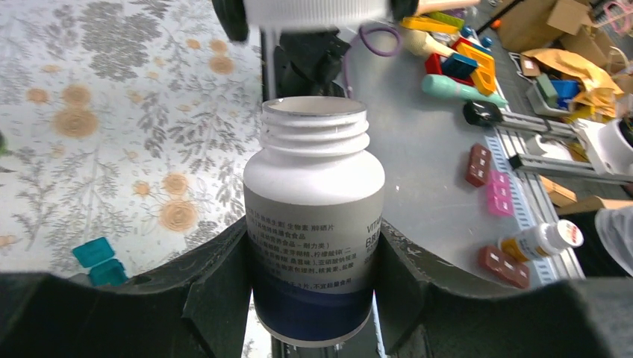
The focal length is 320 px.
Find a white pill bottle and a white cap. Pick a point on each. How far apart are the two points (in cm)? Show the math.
White pill bottle: at (313, 174), depth ≈ 9.4 cm
White cap: at (566, 238), depth ≈ 45.7 cm
Offset across the image ≈ 36.8 cm
Depth offset = 45.7 - 9.4 = 36.3 cm
Total distance = √(offset across the image² + depth offset²) = √(36.8² + 36.3²) = 51.7 cm
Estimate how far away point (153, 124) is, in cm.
42.8
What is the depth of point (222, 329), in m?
0.092
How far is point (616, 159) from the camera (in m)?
0.732
